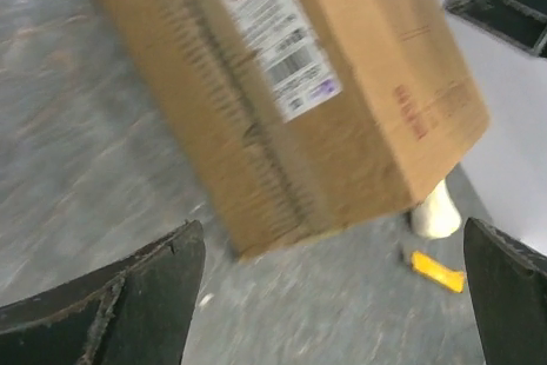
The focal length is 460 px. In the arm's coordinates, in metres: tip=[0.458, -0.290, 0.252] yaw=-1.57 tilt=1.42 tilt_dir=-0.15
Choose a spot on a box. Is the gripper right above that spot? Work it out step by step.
Box: at (278, 17)
Going straight down, the gripper lands at: (87, 326)
Gap right in the image ≈ 0.021 m
Gap up in the image ≈ 0.168 m
Image right, in the arm's axes = (cos(yaw), sin(yaw)) = (cos(-1.57), sin(-1.57)) = (0.001, -1.000)
Image up, in the arm's axes = (-sin(yaw), cos(yaw)) = (1.000, 0.001)
Move = gap right × image right + gap up × image up = 0.021 × (0.001, -1.000) + 0.168 × (1.000, 0.001) = (0.168, -0.021) m
New position = tip + move = (0.458, -0.290) + (0.168, -0.021) = (0.626, -0.311) m
Distance to move = √(0.168² + (-0.021)²) = 0.169 m
Lined up (within 0.02 m)? 0.169 ≥ 0.02, so no
